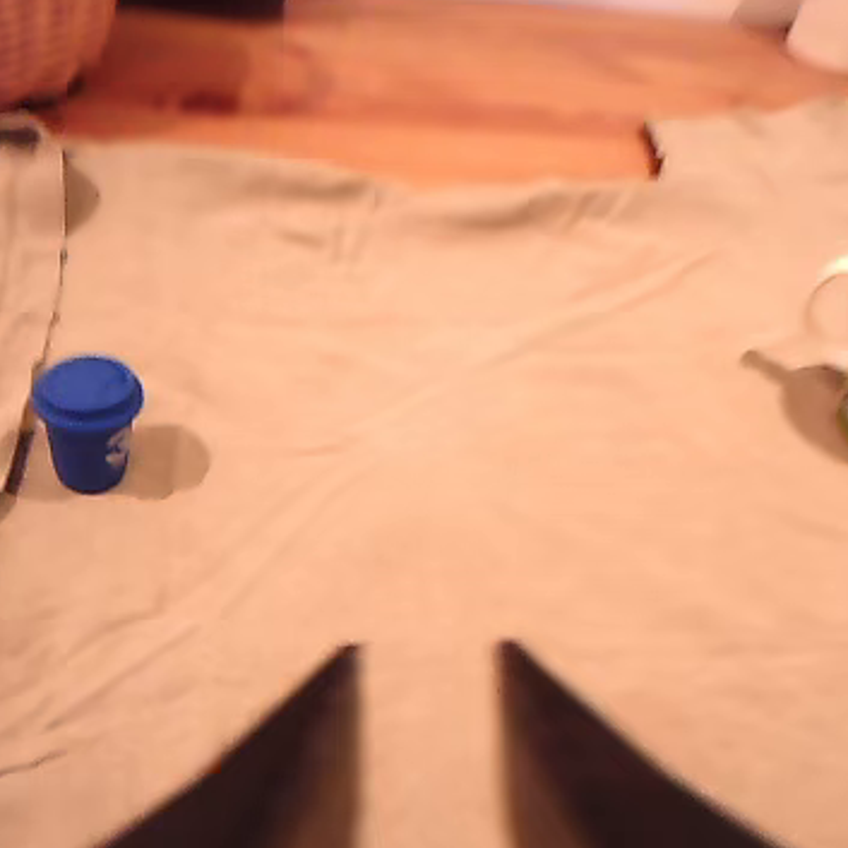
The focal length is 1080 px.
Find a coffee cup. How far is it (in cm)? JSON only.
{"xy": [90, 397], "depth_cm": 36.0}
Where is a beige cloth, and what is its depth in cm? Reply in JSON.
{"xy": [467, 416], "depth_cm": 44.6}
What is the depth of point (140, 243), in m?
0.498
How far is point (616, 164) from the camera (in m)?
0.649
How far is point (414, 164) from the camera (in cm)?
60.7
